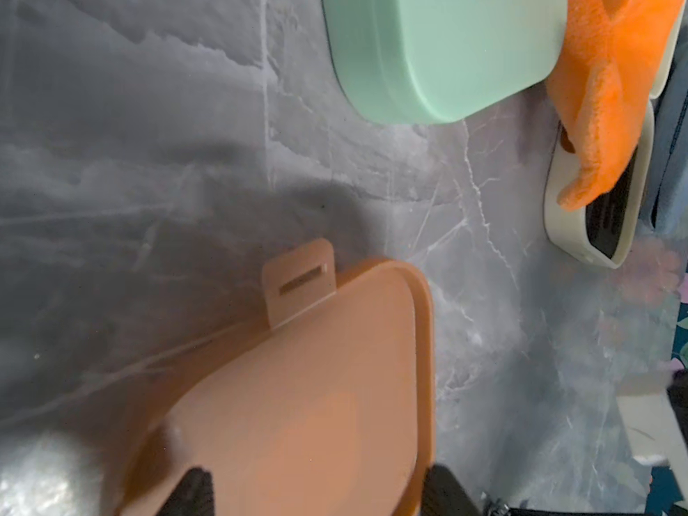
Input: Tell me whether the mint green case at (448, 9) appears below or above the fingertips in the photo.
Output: above
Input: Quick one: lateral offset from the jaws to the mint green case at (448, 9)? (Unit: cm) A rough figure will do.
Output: right by 3 centimeters
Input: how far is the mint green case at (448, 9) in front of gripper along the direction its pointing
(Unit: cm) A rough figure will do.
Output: approx. 8 centimeters
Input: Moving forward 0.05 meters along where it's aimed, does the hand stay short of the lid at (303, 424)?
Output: no
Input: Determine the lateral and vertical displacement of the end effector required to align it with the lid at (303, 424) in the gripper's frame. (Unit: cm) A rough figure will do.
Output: left by 1 centimeter / down by 2 centimeters
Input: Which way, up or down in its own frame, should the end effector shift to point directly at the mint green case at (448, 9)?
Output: up
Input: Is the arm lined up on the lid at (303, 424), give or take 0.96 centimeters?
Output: no
